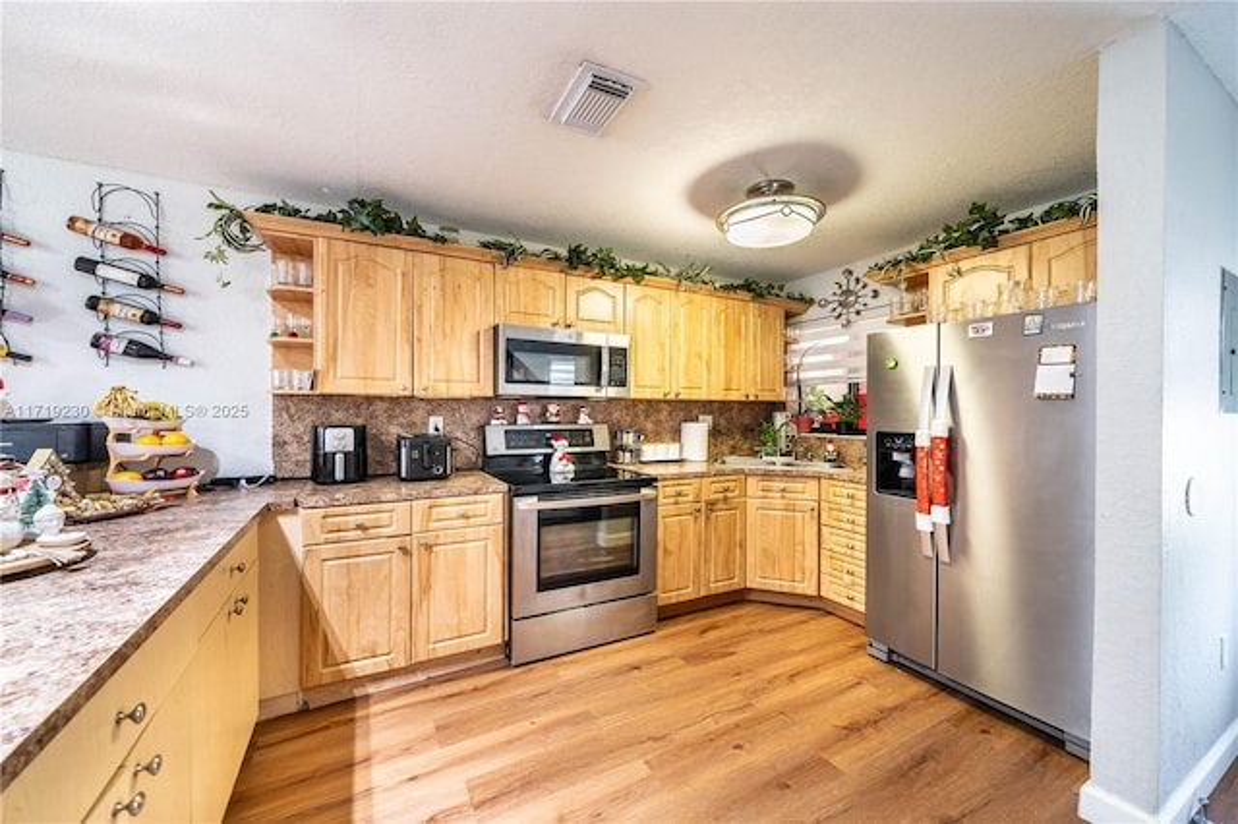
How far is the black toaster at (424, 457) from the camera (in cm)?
273.2
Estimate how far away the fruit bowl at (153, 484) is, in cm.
201.4
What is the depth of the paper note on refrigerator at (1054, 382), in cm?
196.6
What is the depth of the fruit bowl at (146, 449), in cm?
208.0
